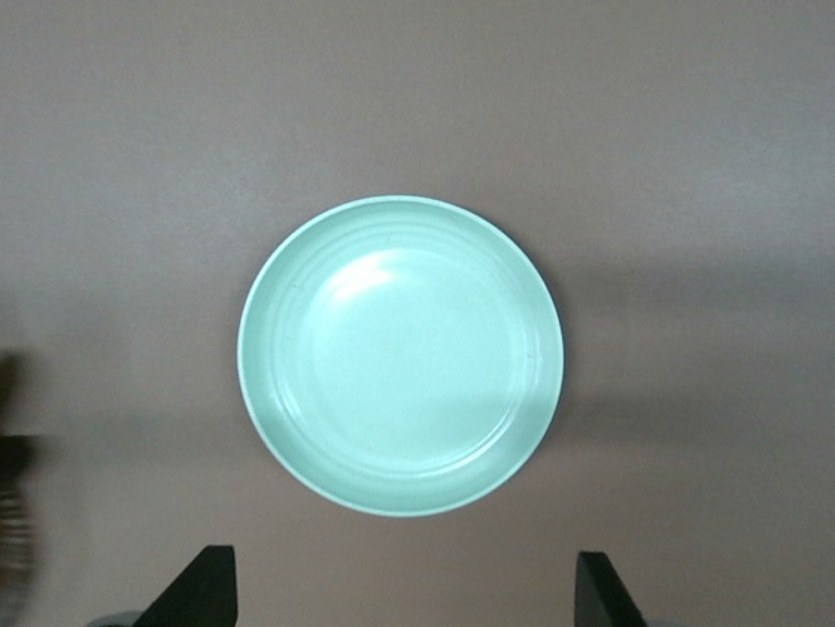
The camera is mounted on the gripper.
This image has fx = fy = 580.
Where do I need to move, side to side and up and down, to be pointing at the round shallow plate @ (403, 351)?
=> left by 0.6 inches, up by 2.1 inches
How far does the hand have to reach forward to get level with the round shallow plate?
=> 8.4 inches
